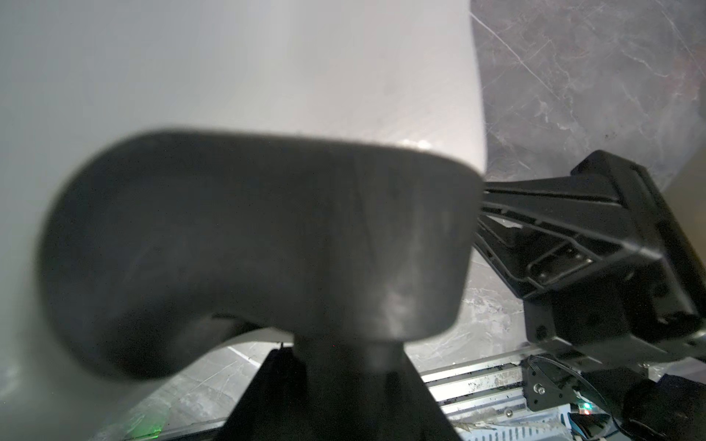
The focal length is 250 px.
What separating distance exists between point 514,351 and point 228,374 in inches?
15.64

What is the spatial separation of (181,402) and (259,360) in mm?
107

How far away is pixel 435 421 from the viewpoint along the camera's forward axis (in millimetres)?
55

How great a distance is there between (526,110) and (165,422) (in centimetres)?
60.7

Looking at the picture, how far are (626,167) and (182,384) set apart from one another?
0.440 m

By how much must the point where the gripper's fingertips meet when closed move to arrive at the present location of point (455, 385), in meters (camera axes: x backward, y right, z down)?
(-0.252, 0.165, 0.164)

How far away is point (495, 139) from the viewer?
334 millimetres

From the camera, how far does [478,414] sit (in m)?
0.351

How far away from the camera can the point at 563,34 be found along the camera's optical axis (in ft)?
1.102

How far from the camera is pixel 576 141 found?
0.348 m

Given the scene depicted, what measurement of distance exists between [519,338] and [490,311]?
0.061m

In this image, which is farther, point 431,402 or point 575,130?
point 575,130

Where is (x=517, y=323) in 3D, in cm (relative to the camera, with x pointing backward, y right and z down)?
(-35.4, 25.8, 13.6)

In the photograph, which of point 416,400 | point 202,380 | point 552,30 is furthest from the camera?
point 552,30

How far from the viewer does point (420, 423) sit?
0.053 metres

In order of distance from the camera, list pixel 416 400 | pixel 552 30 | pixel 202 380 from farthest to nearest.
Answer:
pixel 552 30
pixel 202 380
pixel 416 400

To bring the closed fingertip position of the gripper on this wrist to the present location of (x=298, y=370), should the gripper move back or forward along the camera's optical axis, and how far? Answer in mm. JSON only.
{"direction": "back", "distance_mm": 31}

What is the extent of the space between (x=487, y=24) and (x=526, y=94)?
10.2 cm

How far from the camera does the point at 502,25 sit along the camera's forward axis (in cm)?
32.5

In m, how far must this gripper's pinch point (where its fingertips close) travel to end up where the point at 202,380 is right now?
0.305

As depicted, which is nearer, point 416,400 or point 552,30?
point 416,400

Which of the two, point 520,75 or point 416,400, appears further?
point 520,75

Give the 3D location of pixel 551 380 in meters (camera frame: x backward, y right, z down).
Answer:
(-0.352, 0.305, 0.211)

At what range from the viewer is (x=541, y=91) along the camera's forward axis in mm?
338

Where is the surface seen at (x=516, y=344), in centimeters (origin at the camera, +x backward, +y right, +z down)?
(-35.5, 25.7, 16.4)

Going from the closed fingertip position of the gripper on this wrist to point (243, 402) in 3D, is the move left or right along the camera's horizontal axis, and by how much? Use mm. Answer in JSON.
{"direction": "left", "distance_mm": 22}

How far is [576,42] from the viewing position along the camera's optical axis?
33.9 cm
